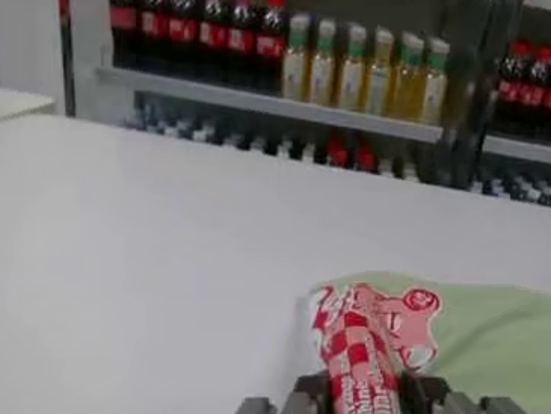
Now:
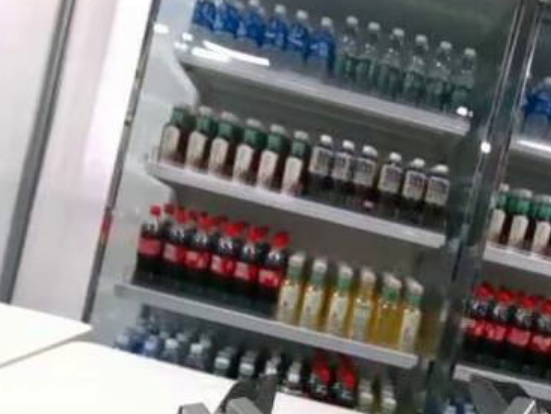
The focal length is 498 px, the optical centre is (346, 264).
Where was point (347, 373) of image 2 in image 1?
[366, 153]
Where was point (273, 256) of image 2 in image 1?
[271, 18]
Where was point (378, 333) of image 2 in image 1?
[398, 104]
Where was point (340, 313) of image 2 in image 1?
[354, 84]
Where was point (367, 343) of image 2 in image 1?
[386, 117]
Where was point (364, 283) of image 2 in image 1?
[380, 45]
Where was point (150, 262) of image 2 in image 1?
[128, 37]
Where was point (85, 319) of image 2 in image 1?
[69, 108]
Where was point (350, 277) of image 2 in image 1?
[364, 38]
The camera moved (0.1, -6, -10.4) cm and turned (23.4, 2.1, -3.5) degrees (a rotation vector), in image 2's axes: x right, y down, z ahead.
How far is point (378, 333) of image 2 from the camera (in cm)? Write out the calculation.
Match in image 1: (398, 104)
Lens distortion: small
Corrected for the turn = (398, 104) rotated by (-23.4, -2.1, 3.5) degrees = (381, 316)
Disparity in y = 316 - 333 = -17 px
Pixels from centre = 316 - 264 = 52 px
Depth = (focal length · move down - pixels from centre · move ahead) / disparity = (498 · (-6) - 52 · (-10.4)) / (-17) = (-2988 - (-540.8)) / (-17) = -2447.2 / (-17) = 144.0 cm
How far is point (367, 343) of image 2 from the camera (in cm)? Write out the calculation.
Match in image 1: (386, 117)
Lens distortion: small
Corrected for the turn = (386, 117) rotated by (-23.4, -2.1, 3.5) degrees = (369, 327)
Disparity in y = 327 - 343 = -16 px
Pixels from centre = 327 - 264 = 63 px
Depth = (focal length · move down - pixels from centre · move ahead) / disparity = (498 · (-6) - 63 · (-10.4)) / (-16) = (-2988 - (-655.2)) / (-16) = -2332.8 / (-16) = 145.8 cm
